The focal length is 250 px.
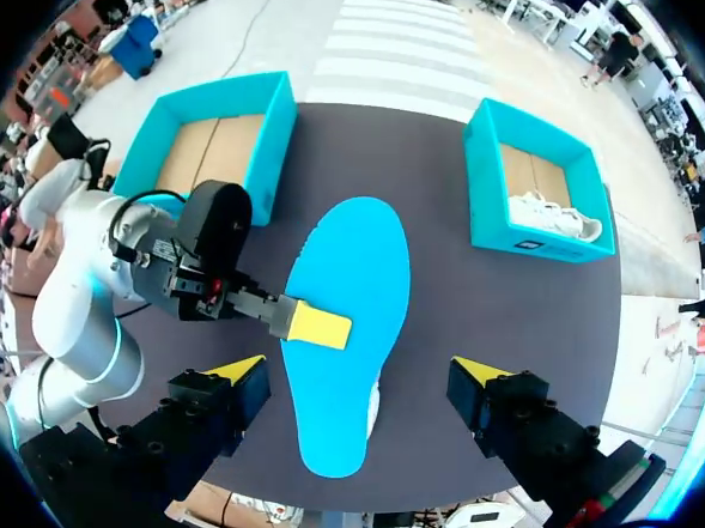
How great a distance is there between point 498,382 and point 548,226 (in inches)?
18.98

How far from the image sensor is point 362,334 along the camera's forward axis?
168 mm

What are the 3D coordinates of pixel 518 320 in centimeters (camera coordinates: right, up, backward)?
(36.2, -12.1, -45.4)

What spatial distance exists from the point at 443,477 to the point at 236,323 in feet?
1.862

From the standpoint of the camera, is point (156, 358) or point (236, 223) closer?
point (236, 223)

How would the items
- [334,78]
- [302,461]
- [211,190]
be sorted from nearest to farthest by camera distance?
[211,190]
[302,461]
[334,78]

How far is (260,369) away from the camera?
9.4 cm

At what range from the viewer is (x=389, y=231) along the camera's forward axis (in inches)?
7.44

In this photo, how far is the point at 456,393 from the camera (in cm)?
9.5

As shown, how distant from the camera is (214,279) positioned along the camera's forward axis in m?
0.151

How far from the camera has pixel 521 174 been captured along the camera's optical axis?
0.505m

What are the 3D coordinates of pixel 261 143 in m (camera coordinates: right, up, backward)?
(-0.149, 0.198, -0.360)

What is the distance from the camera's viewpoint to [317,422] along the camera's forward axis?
171 mm

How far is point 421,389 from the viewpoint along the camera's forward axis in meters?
0.430

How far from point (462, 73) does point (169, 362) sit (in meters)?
2.494

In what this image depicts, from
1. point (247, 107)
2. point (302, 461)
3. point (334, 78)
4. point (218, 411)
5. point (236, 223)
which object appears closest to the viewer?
point (218, 411)

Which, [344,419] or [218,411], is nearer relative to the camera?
[218,411]

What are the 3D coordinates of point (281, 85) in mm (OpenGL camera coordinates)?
(-136, 340, -380)

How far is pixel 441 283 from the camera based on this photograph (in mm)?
464

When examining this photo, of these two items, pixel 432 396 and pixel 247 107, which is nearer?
pixel 432 396

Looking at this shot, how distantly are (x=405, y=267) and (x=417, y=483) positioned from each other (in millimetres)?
537

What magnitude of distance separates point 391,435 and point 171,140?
0.890 m

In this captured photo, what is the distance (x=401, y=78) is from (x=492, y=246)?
5.523 ft
